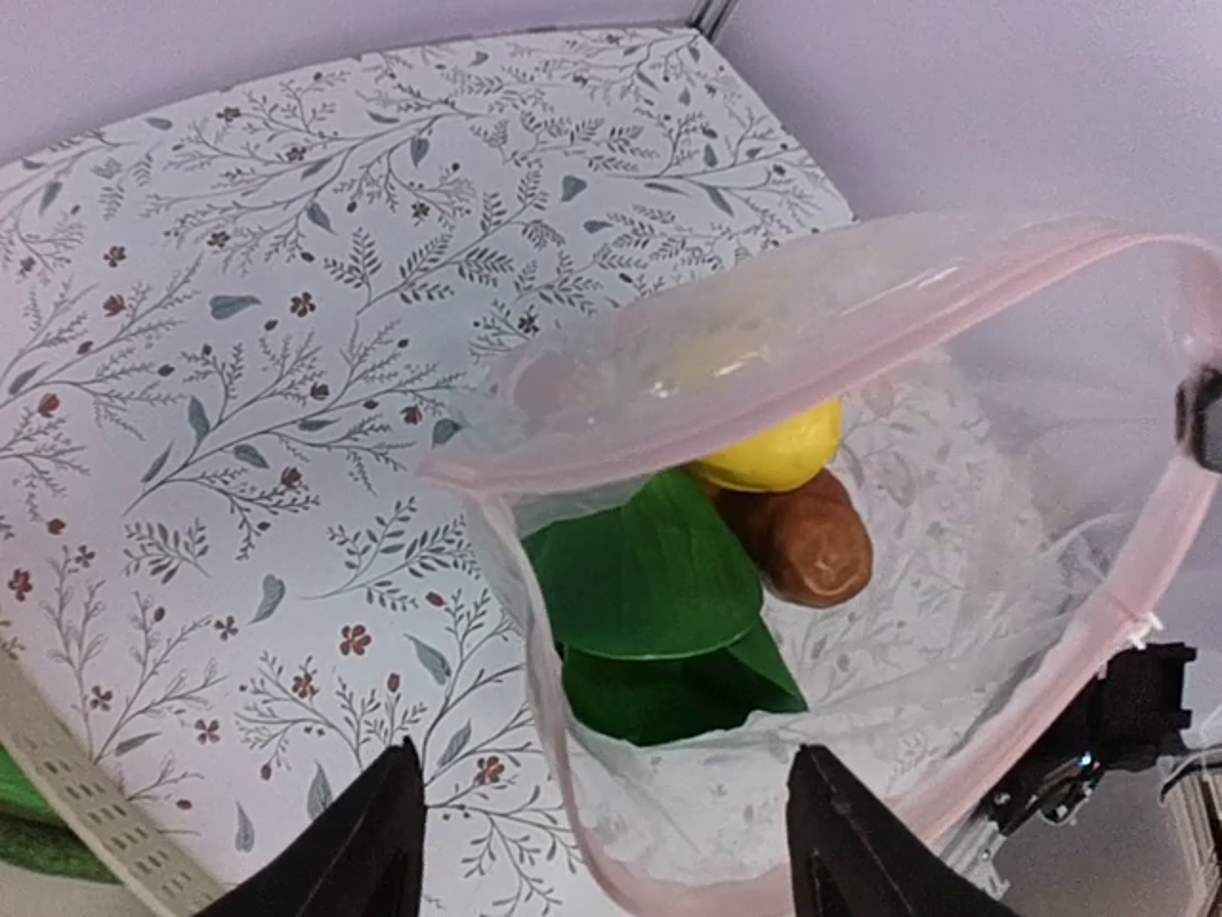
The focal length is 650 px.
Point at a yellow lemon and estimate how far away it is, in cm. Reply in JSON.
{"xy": [778, 459], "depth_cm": 25.2}
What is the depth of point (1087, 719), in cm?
36.0
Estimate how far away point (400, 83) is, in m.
0.449
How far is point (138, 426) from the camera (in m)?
0.301
